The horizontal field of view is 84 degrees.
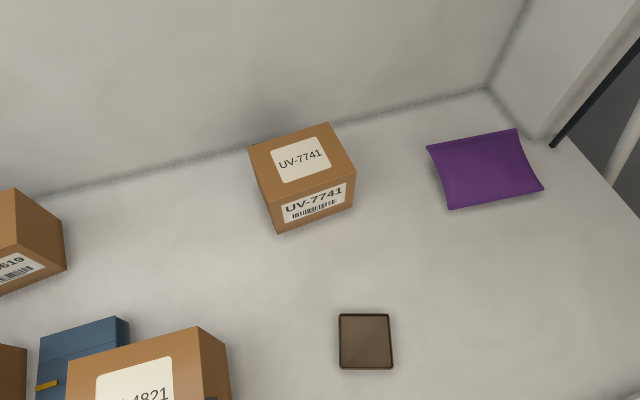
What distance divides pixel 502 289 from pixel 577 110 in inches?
26.75

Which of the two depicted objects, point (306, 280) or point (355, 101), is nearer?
point (306, 280)

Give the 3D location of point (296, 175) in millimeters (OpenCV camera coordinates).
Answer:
(-70, -73, 1062)

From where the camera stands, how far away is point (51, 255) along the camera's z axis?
109.6 centimetres

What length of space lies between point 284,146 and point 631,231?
1.193 metres

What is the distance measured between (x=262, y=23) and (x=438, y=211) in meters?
0.824

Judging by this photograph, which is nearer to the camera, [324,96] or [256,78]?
[256,78]

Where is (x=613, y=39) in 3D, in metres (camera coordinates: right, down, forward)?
(0.845, -0.462, 1.024)

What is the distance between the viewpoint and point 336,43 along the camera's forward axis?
113.2 cm

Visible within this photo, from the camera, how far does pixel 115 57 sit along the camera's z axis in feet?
3.132

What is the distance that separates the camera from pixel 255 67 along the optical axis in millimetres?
1114

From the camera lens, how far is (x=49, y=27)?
84.7cm

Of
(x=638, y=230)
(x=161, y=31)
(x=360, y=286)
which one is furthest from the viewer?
(x=638, y=230)

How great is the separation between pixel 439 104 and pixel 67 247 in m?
1.496

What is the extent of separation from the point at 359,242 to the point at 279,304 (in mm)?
327

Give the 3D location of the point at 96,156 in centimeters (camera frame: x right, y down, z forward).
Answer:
(-76.4, -14.9, 121.6)

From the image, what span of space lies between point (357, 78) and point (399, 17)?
0.791 feet

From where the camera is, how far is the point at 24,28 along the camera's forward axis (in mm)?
833

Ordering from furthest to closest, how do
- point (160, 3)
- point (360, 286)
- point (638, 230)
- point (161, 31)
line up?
1. point (638, 230)
2. point (360, 286)
3. point (161, 31)
4. point (160, 3)

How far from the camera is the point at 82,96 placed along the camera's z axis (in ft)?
3.342

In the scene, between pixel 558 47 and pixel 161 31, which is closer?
pixel 161 31

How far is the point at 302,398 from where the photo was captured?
3.146 feet

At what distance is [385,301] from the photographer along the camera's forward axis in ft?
3.569
